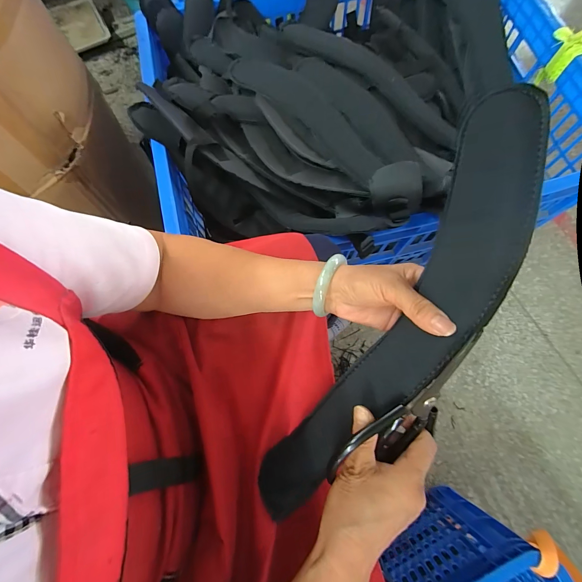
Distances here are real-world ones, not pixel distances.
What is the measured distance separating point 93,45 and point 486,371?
176.8 centimetres

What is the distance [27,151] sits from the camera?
1.634 feet

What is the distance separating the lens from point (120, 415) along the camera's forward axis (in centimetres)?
23.9

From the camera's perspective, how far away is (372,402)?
27.9 cm

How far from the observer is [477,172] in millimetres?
257

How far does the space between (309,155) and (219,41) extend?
0.318 m

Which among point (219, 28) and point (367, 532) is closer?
point (367, 532)

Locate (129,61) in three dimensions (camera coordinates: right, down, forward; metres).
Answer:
(-0.624, -0.889, 1.139)

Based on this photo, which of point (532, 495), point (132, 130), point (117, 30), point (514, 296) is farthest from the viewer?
point (117, 30)

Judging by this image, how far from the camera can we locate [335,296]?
0.296 metres

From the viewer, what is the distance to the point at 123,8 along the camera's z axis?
1.206m

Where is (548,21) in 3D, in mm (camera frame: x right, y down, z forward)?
(511, -534, 583)

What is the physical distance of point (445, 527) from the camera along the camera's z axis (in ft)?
1.892

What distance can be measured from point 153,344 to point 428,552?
61.9cm

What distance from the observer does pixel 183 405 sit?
0.360 m

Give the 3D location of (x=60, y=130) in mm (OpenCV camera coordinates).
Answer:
(-424, -296, 542)

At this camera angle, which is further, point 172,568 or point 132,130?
point 132,130

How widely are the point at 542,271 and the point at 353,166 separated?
724 mm

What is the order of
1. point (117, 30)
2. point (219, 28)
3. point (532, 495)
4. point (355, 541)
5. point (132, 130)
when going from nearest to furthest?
point (355, 541) → point (219, 28) → point (532, 495) → point (132, 130) → point (117, 30)

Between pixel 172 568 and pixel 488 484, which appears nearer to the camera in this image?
pixel 172 568

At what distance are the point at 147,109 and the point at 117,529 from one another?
22.47 inches

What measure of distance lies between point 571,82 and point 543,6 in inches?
7.06

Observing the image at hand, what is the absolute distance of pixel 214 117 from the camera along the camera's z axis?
556 mm
